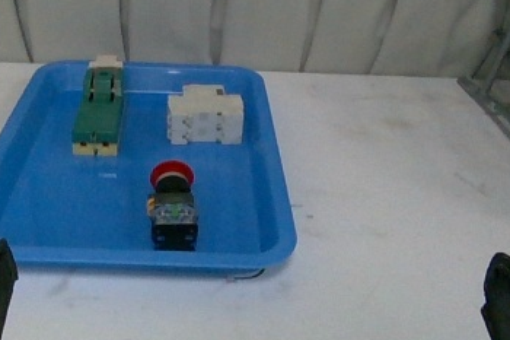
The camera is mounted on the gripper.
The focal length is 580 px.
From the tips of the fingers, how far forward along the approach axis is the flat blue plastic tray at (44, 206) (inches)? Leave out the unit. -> 12.8
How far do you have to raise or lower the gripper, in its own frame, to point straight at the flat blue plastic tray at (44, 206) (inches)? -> 9.6 down
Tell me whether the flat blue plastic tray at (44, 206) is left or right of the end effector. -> left
